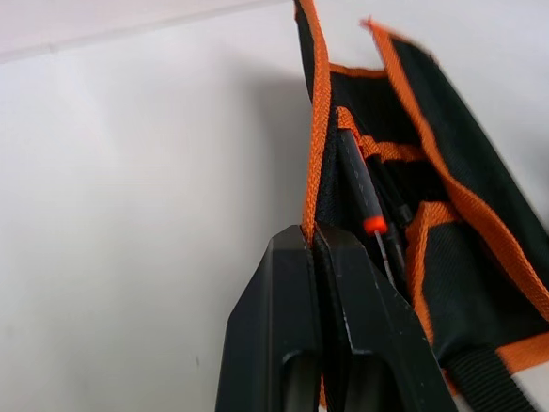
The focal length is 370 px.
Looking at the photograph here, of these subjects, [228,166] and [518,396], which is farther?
[228,166]

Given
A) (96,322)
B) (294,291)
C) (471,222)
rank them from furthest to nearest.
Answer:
(471,222) → (96,322) → (294,291)

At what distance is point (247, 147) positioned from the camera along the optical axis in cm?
16.6

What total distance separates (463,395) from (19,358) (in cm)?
13.3

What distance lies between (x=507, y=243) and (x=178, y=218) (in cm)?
12.3

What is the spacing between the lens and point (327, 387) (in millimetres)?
66

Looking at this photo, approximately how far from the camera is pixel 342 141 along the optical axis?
0.149 meters

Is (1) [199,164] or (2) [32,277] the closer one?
(2) [32,277]

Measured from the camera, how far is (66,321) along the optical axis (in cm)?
11.4

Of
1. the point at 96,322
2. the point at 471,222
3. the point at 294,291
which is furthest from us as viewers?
the point at 471,222

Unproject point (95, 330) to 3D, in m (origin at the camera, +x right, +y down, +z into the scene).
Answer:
(-0.055, 0.038, 0.113)

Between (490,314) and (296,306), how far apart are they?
105 mm

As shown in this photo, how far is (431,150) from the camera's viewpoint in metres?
0.157

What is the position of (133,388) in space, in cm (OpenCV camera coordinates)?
(-4.0, 5.2, 10.5)

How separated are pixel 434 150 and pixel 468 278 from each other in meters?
0.055

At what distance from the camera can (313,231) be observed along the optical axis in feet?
0.283

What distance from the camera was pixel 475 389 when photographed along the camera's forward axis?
116 mm

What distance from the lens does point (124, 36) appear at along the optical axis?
0.206 m

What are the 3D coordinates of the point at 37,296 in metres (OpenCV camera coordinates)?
(-0.076, 0.029, 0.119)

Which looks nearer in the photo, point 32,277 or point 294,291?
point 294,291

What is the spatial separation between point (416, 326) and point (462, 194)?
102 millimetres

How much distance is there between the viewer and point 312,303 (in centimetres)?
6.4

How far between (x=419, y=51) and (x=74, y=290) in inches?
7.58
